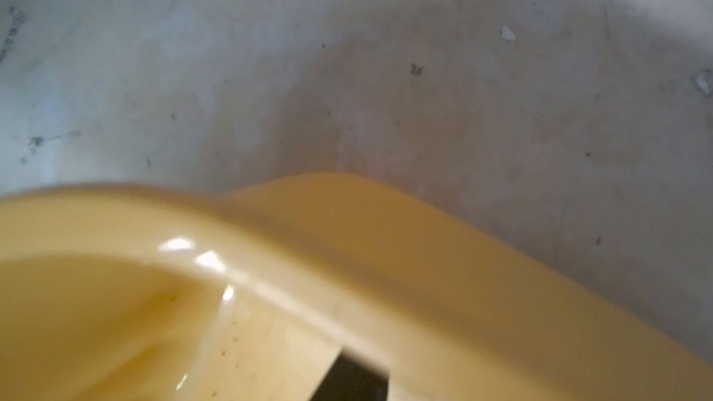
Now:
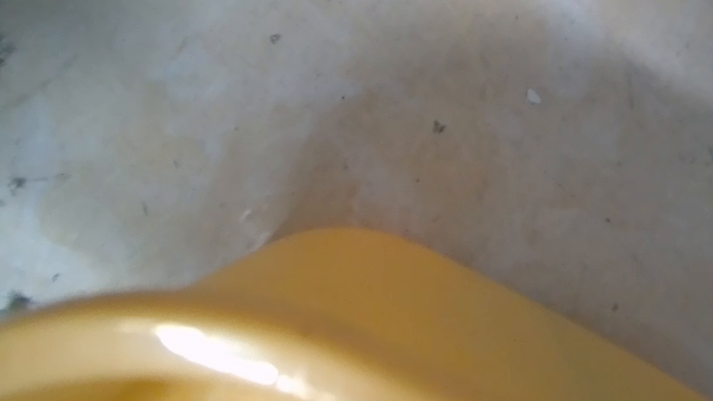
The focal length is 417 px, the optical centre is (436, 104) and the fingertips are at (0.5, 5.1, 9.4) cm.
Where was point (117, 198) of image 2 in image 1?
[123, 152]
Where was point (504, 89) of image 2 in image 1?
[478, 28]
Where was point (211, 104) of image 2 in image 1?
[201, 60]
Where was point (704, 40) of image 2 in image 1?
out of view
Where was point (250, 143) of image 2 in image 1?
[239, 94]
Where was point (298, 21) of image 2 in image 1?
out of view
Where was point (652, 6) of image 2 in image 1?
out of view
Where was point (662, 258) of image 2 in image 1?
[645, 190]
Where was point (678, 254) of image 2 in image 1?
[661, 185]
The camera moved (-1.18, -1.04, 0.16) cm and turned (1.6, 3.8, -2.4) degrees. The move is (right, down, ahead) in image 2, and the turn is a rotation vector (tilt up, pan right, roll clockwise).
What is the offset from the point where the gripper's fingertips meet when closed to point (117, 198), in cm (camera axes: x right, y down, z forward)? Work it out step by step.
Match in image 1: (123, 152)
Lens distortion: small
Corrected for the turn = (123, 152) rotated by (-1.6, -3.8, 2.4) degrees = (74, 152)
Parallax in y = 152 - 198 = -46 px
Pixels from centre = 152 - 104 = 48 px
Depth = (focal length · move down - pixels from centre · move ahead) / parallax = (417 · (-1.04) - 48 · 0.16) / (-46) = (-433.68 - 7.68) / (-46) = -441.36 / (-46) = 9.6 cm
Right of the camera ≈ -7.4 cm
Down from the camera ≈ 2.0 cm
Offset = (right, down, depth) - fingertips = (-7.4, 2.0, 9.6) - (0.5, 5.1, 9.4) = (-7.9, -3.1, 0.2) cm
Between the fingers? no
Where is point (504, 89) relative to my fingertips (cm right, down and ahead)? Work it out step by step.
Match in image 1: (478, 28)
Lens distortion: small
Corrected for the turn = (478, 28) rotated by (-1.6, -3.8, 2.4) degrees = (453, 42)
Parallax in x = 453 - 504 = -51 px
Pixels from centre = 453 - 436 = 17 px
Depth = (focal length · move right - pixels from centre · move ahead) / parallax = (417 · (-1.18) - 17 · 0.16) / (-51) = (-492.06 - 2.72) / (-51) = -494.78 / (-51) = 9.7 cm
Right of the camera = (x - centre x) · depth / focal length = (504 - 436) · 9.7 / 417 = 1.6 cm
Down from the camera = (y - centre y) · depth / focal length = (89 - 104) · 9.7 / 417 = -0.3 cm
Offset = (right, down, depth) - fingertips = (1.6, -0.3, 9.7) - (0.5, 5.1, 9.4) = (1.1, -5.4, 0.3) cm
Between the fingers? no
